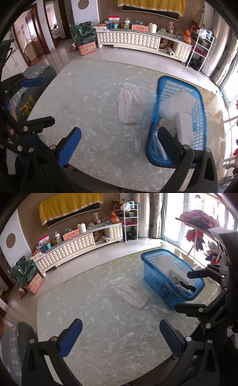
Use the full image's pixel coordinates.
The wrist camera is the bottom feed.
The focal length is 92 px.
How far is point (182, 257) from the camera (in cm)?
53.9
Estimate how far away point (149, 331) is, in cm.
27.8
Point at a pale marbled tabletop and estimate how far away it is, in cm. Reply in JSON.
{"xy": [103, 333], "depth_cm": 28.4}
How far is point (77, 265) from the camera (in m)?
1.207
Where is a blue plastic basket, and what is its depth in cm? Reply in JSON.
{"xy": [161, 280], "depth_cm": 28.1}
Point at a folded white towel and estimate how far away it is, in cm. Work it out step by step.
Pixel: (131, 294)
Endpoints: (118, 283), (146, 302)
Span in pixels = sqrt((146 - 118)**2 + (302 - 283)**2) = 34 px
Physical span ~ 14.0 cm
Distance = focal length * physical span / span in pixels = 92 * 14.0 / 34 = 37.9 cm
